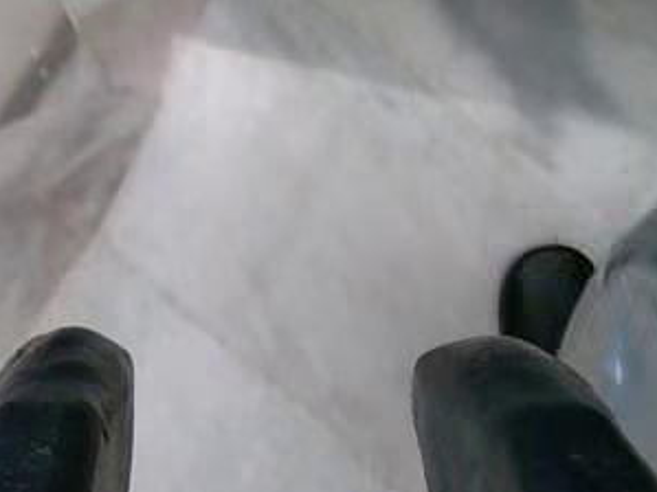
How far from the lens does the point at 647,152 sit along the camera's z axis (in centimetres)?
62.5

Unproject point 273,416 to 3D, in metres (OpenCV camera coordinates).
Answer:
(-0.040, 0.125, 0.646)

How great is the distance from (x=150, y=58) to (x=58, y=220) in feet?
0.458

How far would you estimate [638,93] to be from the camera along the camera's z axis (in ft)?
2.056

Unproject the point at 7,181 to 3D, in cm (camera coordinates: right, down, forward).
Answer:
(-24.6, -5.1, 66.5)

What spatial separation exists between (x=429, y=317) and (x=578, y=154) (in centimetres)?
14.7

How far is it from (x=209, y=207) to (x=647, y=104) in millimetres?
303

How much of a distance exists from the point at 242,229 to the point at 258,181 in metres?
0.037

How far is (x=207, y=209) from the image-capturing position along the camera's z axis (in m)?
0.648

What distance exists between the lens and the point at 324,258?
0.647m

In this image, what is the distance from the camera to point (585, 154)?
0.627 metres

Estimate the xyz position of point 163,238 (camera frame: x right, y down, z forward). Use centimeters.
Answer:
(-12.2, -0.6, 65.4)

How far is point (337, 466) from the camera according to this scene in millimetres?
641

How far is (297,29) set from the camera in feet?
2.107

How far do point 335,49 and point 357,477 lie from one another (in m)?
0.305

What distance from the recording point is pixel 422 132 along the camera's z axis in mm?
633

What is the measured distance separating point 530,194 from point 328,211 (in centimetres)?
13.7

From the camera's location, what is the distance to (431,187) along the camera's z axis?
631mm
